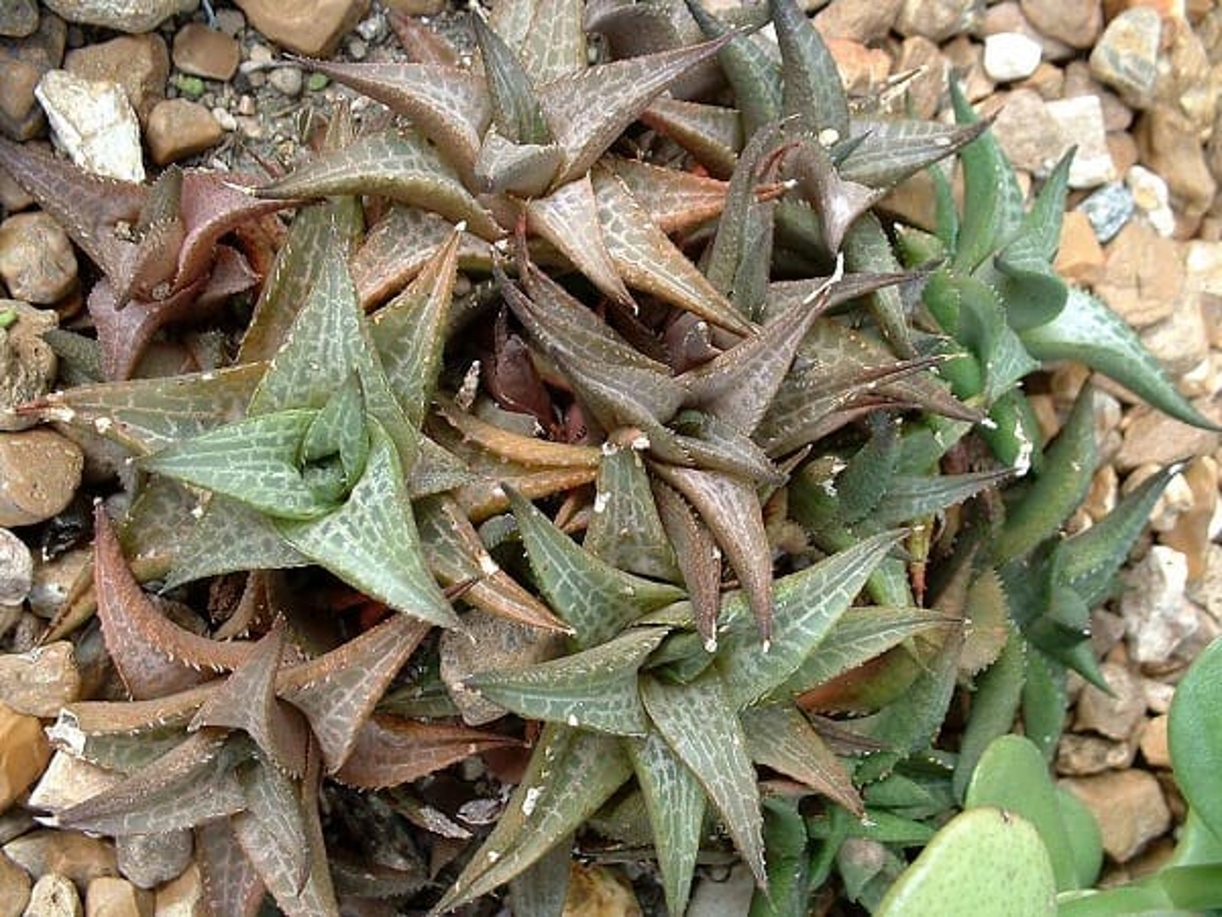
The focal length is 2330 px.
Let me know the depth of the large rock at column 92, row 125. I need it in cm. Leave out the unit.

37.4

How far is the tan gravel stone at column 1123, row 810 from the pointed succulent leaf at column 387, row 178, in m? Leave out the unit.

0.192

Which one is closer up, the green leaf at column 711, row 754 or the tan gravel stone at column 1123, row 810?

green leaf

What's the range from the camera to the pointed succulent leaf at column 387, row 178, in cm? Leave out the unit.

33.4

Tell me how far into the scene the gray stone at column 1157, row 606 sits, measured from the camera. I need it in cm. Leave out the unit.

44.0

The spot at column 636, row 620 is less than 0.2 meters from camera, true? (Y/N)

N

